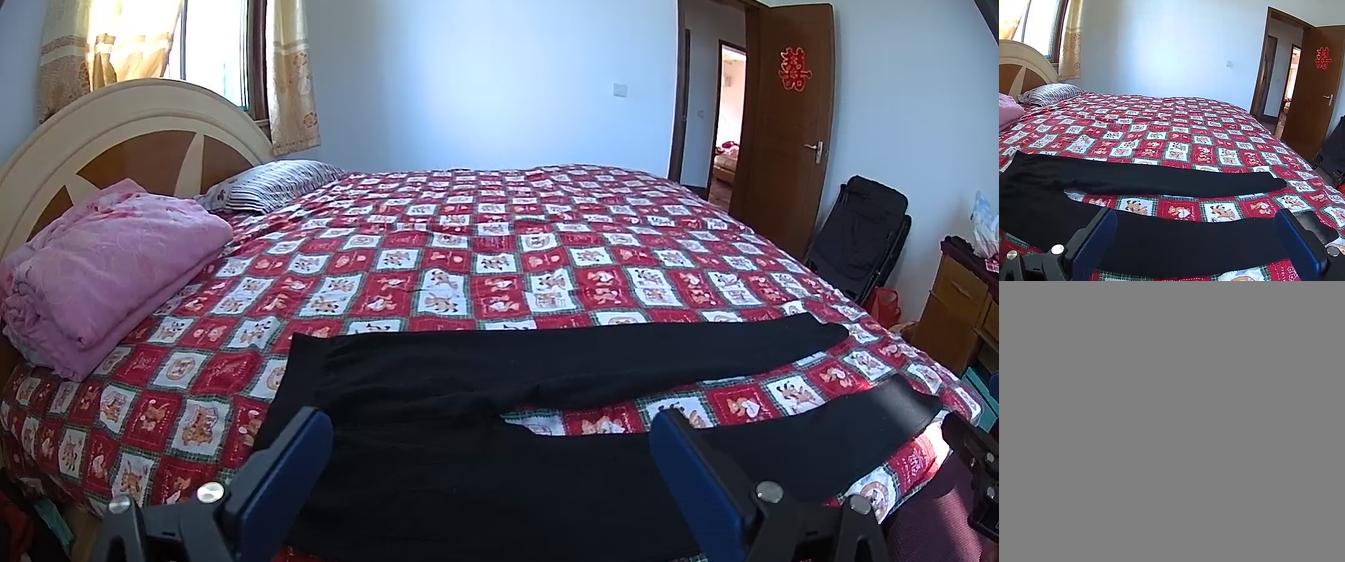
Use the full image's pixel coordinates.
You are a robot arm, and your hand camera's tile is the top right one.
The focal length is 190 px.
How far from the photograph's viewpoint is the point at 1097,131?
79.1 cm

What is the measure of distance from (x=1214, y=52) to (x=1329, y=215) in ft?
8.136

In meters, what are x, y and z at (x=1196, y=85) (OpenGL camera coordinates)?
(0.322, 0.746, -2.521)

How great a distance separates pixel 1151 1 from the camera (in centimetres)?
208.3

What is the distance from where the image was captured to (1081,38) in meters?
1.804

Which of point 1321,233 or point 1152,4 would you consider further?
point 1152,4

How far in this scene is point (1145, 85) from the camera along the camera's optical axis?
2.532 metres

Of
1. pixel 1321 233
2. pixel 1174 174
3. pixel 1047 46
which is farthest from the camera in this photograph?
pixel 1047 46

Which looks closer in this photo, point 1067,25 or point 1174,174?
point 1174,174

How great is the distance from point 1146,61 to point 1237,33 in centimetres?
130.6

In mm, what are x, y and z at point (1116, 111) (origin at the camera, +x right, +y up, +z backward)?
(-341, 180, -1125)

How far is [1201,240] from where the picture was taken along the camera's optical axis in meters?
0.305

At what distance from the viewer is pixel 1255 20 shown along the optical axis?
210.5 centimetres

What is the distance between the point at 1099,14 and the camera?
212.0 centimetres

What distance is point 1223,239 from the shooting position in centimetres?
30.0

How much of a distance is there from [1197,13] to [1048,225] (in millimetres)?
2693

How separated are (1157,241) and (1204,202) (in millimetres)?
161

